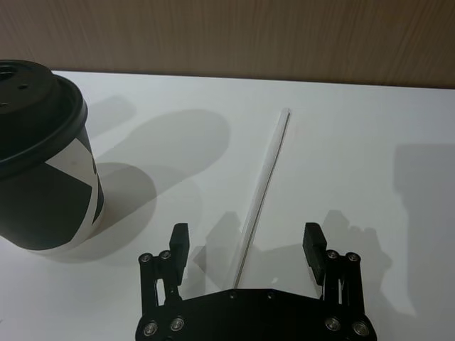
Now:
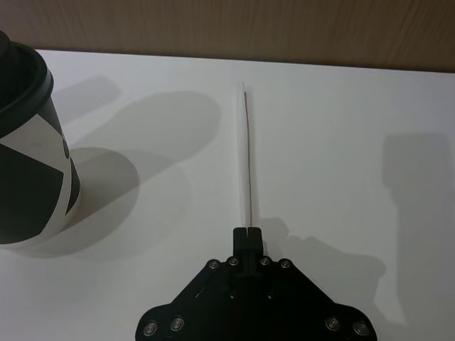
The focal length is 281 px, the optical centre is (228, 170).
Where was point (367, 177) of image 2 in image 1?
[367, 189]
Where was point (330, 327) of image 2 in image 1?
on the gripper
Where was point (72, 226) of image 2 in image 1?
[96, 235]
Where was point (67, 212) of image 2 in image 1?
[93, 221]
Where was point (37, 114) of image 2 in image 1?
[75, 138]
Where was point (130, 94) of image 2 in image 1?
[146, 111]
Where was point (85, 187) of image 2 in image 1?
[108, 199]
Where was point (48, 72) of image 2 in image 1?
[83, 100]
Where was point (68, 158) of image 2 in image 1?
[96, 173]
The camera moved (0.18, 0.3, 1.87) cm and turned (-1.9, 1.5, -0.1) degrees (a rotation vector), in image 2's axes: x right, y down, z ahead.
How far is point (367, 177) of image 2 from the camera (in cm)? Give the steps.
Match in image 1: (367, 189)
Lens distortion: small
Without the rotation = (367, 189) rotated by (1.9, -1.5, 0.1) degrees = (358, 180)
Disparity in x = 358 - 367 = -9 px, too small to triangulate
Depth by eye ~ 22.3 cm
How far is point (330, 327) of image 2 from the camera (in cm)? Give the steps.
Match in image 1: it moves with the camera, so can't triangulate
Depth by eye ~ 10.4 cm
